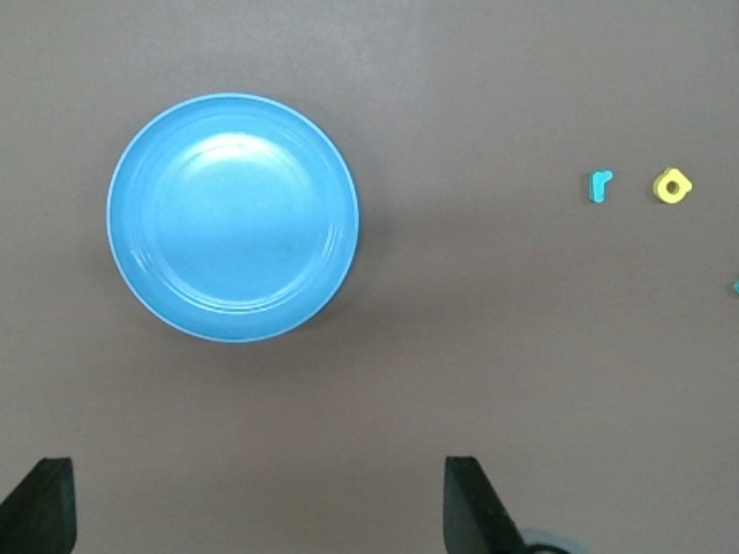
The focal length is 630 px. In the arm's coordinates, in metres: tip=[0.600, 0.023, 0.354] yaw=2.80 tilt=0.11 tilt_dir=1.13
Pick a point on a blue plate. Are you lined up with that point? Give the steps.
Blue plate: at (233, 197)
Spot straight below the gripper: (292, 222)
Error right in the image ≈ -0.048 m
Error up in the image ≈ 0.022 m
Image right, in the arm's axes = (cos(yaw), sin(yaw)) = (cos(2.80), sin(2.80)) = (-0.942, 0.335)
Image up, in the arm's axes = (-sin(yaw), cos(yaw)) = (-0.335, -0.942)
Move = error right · image right + error up · image up = -0.048 · (-0.942, 0.335) + 0.022 · (-0.335, -0.942) = (0.038, -0.037) m
Goal = tip + move = (0.600, 0.023) + (0.038, -0.037) = (0.638, -0.014) m
Length of the move = √(0.038² + (-0.037)²) = 0.053 m
Lined up (within 0.02 m)? 0.053 ≥ 0.02, so no
